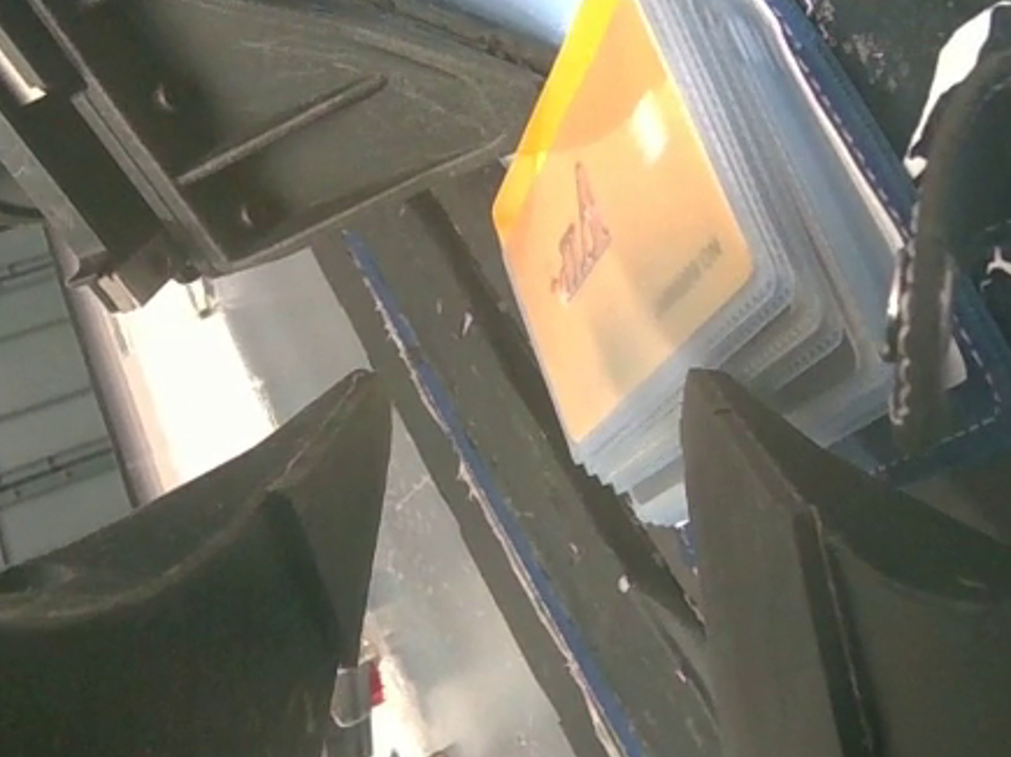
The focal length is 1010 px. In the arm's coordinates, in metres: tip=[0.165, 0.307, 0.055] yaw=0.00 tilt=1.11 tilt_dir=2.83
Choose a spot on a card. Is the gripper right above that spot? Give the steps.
Card: pixel (633, 226)
Spot straight below the gripper: (653, 344)
Gap right in the picture ≈ -0.010 m
Gap up in the picture ≈ 0.015 m
Picture right, in the arm's axes = (cos(yaw), sin(yaw)) = (cos(0.00), sin(0.00)) = (1.000, 0.000)
Picture up, in the arm's axes = (-sin(yaw), cos(yaw)) = (0.000, 1.000)
Move = gap right · picture right + gap up · picture up = -0.010 · (1.000, 0.000) + 0.015 · (0.000, 1.000) = (-0.010, 0.015) m
Goal = tip + move = (0.165, 0.307) + (-0.010, 0.015) = (0.155, 0.322) m
Distance to move = √((-0.010)² + 0.015²) = 0.018 m
Lined up (within 0.02 m)? 0.018 < 0.02, so yes
